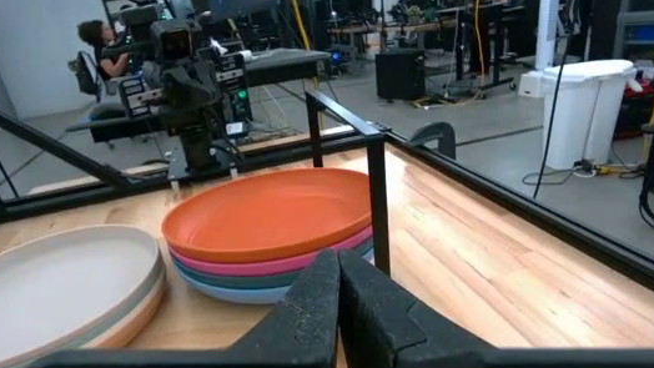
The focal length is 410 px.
| depth to the point at (117, 271) | 361 mm. |
| range to the point at (216, 221) | 402 mm. |
| the point at (300, 314) distance from viewpoint | 68 mm. |
